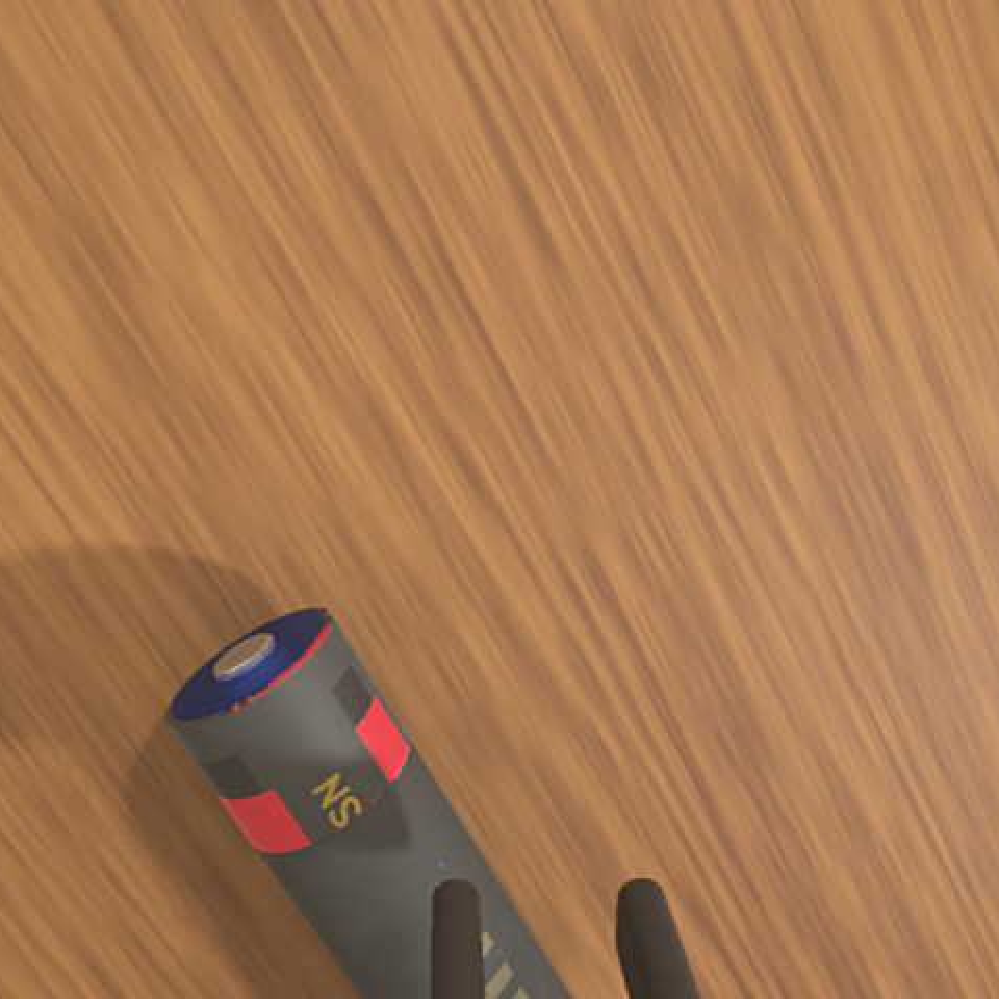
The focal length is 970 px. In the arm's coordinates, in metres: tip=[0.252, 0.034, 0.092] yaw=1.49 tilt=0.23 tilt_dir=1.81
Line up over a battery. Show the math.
Battery: at (344, 808)
Where the gripper would land: (466, 770)
Gap right in the image ≈ -0.018 m
Gap up in the image ≈ 0.008 m, ignoring height (the point only appears below the landing spot because of the viewpoint)
Image right, in the arm's axes = (cos(yaw), sin(yaw)) = (cos(1.49), sin(1.49)) = (0.081, 0.997)
Image up, in the arm's axes = (-sin(yaw), cos(yaw)) = (-0.997, 0.081)
Move = gap right * image right + gap up * image up = -0.018 * (0.081, 0.997) + 0.008 * (-0.997, 0.081) = (-0.009, -0.017) m
Target = tip + move = (0.252, 0.034) + (-0.009, -0.017) = (0.243, 0.017) m
Distance to move = sqrt((-0.009)^2 + (-0.017)^2) = 0.019 m
Lined up before moving (within 0.02 m)? 0.019 < 0.02, so yes
